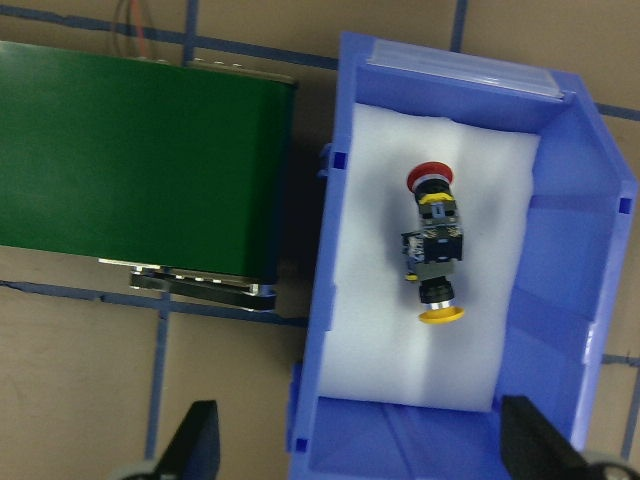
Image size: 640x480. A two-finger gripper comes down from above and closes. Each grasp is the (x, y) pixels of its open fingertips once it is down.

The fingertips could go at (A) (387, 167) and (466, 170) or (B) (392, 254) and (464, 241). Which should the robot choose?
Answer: B

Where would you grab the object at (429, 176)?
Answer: [[383, 250], [472, 236]]

